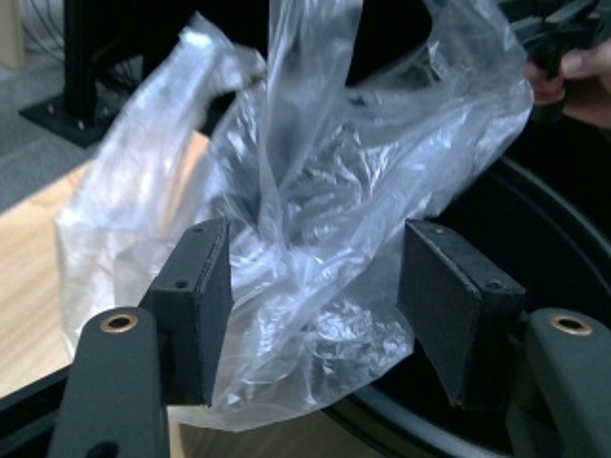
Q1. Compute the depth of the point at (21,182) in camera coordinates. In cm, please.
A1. 126.3 centimeters

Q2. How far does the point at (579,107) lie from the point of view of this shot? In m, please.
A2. 0.367 meters

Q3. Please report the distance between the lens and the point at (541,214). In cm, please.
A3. 29.3 centimeters

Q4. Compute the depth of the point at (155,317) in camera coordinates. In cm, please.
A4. 6.8 centimeters

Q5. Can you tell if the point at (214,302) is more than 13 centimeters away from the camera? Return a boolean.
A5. false

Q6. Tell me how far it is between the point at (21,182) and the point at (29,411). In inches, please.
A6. 58.7 inches

